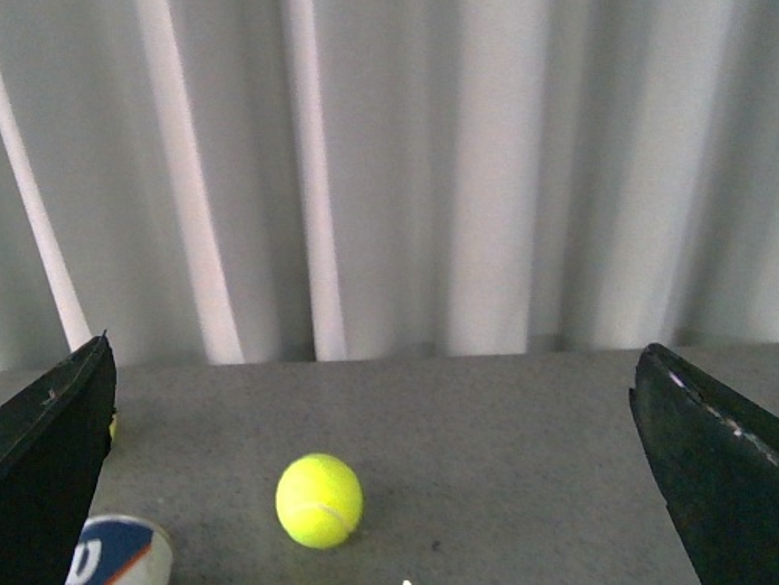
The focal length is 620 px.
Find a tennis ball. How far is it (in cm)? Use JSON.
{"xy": [319, 492], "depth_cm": 45.9}
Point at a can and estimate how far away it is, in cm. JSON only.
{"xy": [122, 549], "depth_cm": 41.6}
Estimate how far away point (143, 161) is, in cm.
62.3
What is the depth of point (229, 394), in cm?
64.8
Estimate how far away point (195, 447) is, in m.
0.586
